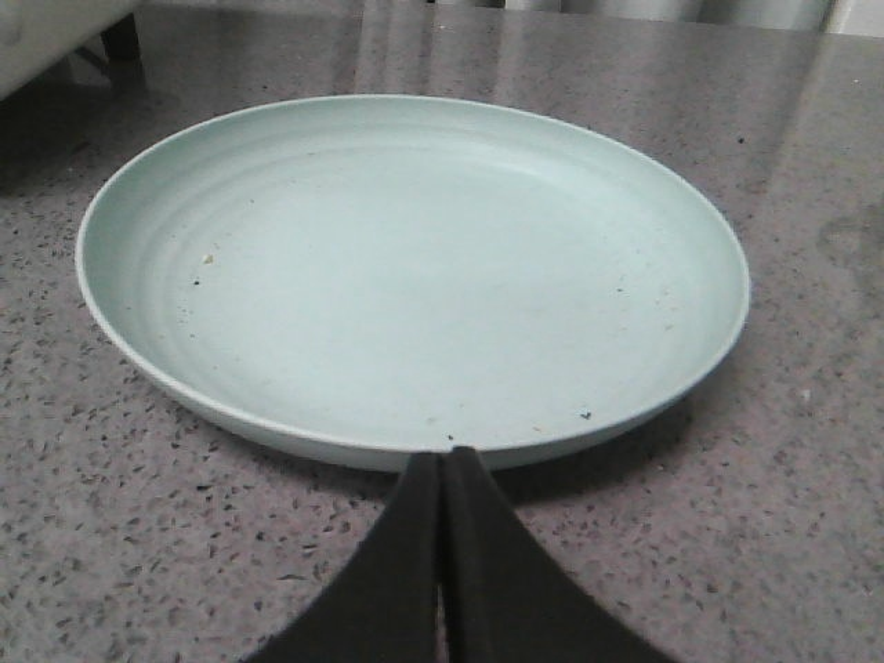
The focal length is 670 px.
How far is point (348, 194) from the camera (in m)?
0.272
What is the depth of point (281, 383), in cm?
18.9
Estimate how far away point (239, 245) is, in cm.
24.0
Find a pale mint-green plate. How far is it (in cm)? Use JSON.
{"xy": [415, 278], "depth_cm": 23.2}
